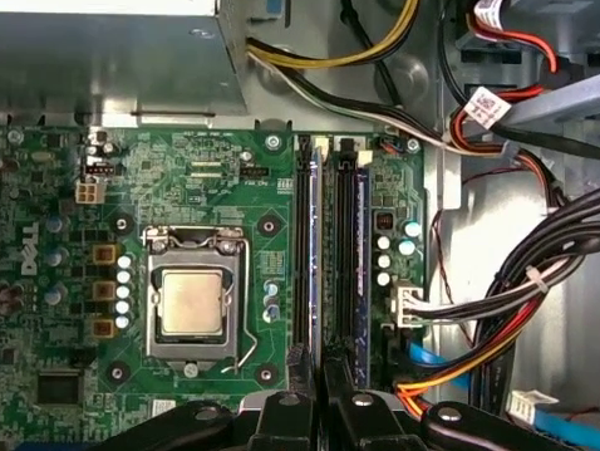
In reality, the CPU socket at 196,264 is 1.9 in wide.
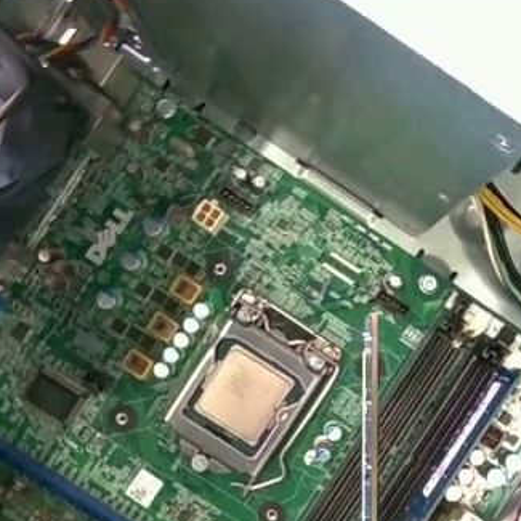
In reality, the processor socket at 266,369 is 1.8 in wide.
